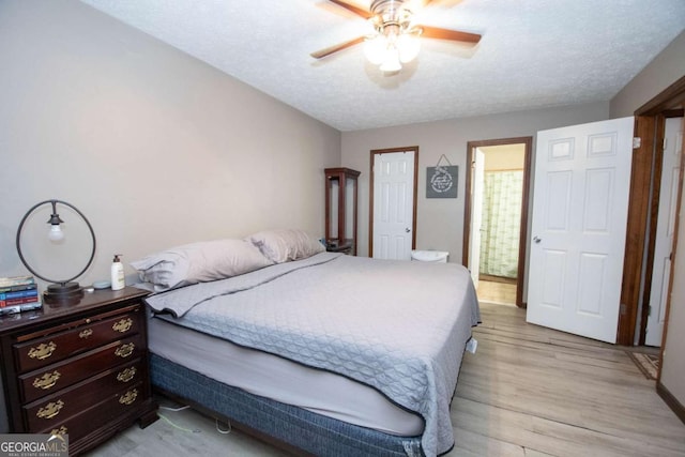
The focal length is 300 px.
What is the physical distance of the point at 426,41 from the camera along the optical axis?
2189 mm

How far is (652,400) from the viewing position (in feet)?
6.55

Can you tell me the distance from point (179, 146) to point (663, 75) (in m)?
3.82

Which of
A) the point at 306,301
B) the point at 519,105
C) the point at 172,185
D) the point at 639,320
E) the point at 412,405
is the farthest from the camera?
the point at 519,105

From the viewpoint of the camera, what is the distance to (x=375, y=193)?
15.3 feet

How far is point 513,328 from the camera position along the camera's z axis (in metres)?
3.21

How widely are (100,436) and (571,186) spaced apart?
4.19m

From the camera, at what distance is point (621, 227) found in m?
2.79

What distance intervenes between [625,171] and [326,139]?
11.2 ft

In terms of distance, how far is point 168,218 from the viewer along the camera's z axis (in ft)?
7.58

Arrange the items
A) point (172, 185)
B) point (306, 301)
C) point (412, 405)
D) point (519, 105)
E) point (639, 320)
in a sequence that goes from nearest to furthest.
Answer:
point (412, 405)
point (306, 301)
point (172, 185)
point (639, 320)
point (519, 105)

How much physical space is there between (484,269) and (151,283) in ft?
17.3

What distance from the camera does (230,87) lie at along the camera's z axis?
2.78 metres

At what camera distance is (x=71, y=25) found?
1.75 metres

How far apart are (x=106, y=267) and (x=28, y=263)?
0.37m

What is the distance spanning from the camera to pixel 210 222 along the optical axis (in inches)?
104

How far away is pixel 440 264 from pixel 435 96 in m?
1.85

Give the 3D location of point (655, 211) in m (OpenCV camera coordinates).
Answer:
(2.80, -0.15, 2.65)

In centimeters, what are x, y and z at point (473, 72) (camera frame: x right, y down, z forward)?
(118, -141, 267)

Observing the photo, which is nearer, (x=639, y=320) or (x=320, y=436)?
(x=320, y=436)

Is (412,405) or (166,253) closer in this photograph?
(412,405)

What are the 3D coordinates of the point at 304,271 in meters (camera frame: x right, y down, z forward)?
(-0.33, 0.37, 2.57)

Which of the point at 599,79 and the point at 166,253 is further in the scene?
the point at 599,79
